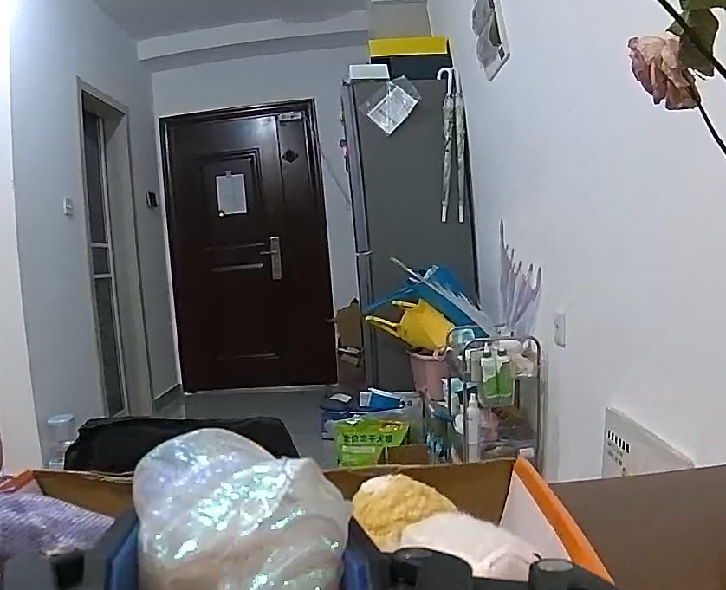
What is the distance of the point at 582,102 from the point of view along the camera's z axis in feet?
4.656

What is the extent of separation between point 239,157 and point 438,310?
2.606 meters

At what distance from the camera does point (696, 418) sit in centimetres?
97.5

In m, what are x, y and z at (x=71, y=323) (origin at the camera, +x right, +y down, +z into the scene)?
(-1.444, 0.124, 2.988)

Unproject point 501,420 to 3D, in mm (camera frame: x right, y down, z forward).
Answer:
(446, 385, 1994)

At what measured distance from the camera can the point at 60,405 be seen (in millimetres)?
2745

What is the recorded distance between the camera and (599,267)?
1444mm

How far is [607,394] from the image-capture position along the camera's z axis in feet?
4.625

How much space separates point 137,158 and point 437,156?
218.1cm

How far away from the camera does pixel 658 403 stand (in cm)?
114.0

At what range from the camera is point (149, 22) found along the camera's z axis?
4.047 meters

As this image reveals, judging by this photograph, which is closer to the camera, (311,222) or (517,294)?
(517,294)

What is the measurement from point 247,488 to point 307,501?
0.038 feet

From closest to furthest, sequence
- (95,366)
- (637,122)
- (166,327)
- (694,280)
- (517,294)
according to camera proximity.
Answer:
(694,280)
(637,122)
(517,294)
(95,366)
(166,327)

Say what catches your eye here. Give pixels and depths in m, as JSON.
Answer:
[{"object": "yellow-and-white plush", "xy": [418, 514], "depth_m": 0.259}]

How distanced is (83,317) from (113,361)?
1.936 feet

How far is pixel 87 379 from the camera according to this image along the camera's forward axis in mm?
3121
